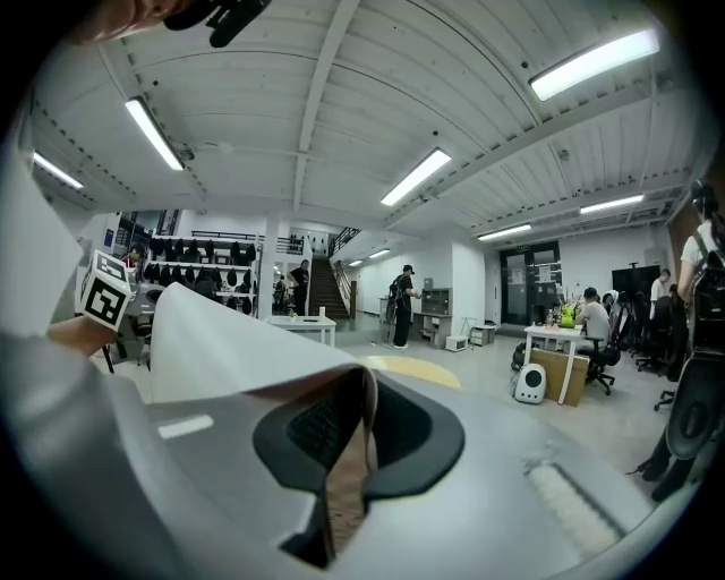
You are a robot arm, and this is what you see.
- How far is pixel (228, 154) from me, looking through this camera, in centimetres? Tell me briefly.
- The z-distance from the camera to pixel (228, 154) is 159.4 centimetres.
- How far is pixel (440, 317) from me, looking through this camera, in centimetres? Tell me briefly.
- The z-distance from the camera to pixel (440, 317) is 336.3 centimetres.
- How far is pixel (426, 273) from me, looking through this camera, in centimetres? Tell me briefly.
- The z-distance from the camera to pixel (426, 273) is 419.9 centimetres.
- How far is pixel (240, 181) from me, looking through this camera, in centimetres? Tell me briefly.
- The z-distance from the camera to pixel (240, 181) is 223.2 centimetres.
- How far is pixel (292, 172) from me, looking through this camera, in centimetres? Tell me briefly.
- The z-distance from the camera to pixel (292, 172) is 219.8 centimetres.
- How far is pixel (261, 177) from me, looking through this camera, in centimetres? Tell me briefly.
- The z-distance from the camera to pixel (261, 177) is 221.3 centimetres.
